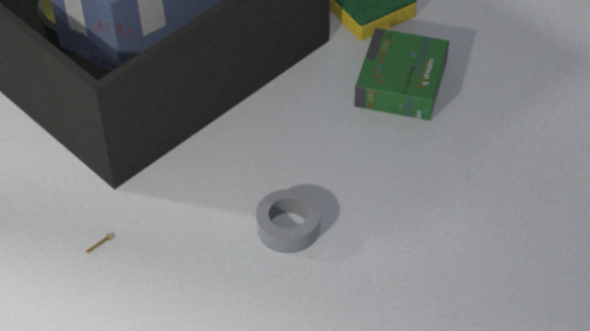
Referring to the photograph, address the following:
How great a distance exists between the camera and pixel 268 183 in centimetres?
106.9

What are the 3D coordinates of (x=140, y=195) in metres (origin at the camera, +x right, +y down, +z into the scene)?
(-0.131, 0.026, 1.062)

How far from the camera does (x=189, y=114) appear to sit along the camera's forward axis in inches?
42.71

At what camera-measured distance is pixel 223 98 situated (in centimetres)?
110.9

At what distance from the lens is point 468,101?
113.0 centimetres

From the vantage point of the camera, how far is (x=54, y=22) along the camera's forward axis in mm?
1150

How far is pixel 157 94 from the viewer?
3.400 ft

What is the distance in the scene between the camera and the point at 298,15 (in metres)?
1.123

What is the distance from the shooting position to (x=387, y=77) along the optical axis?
3.653 ft

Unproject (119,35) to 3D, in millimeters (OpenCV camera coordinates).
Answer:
(-147, -108, 1048)

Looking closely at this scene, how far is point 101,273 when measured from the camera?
1008 millimetres

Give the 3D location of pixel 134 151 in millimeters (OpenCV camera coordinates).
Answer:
(-135, -12, 1056)
